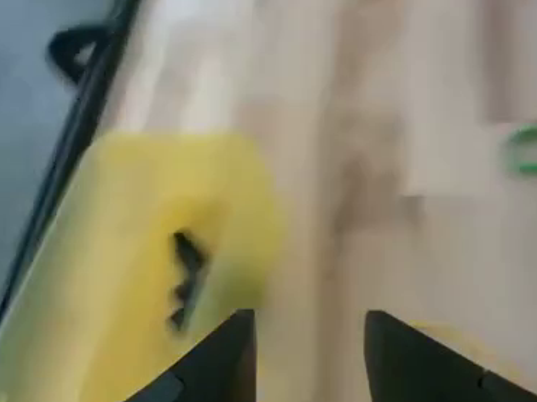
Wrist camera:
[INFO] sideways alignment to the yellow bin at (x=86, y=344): Left by 0.13 meters.
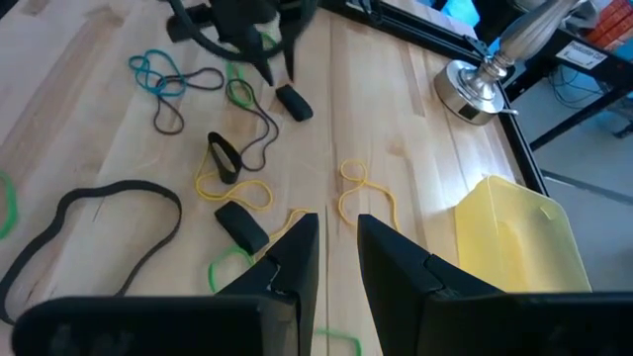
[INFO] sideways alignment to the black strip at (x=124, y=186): Left by 0.18 meters.
